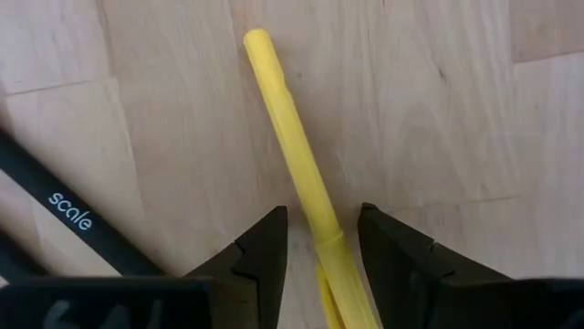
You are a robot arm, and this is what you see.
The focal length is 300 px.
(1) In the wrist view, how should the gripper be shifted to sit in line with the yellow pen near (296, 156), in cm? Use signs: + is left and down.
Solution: +0.9, -2.4
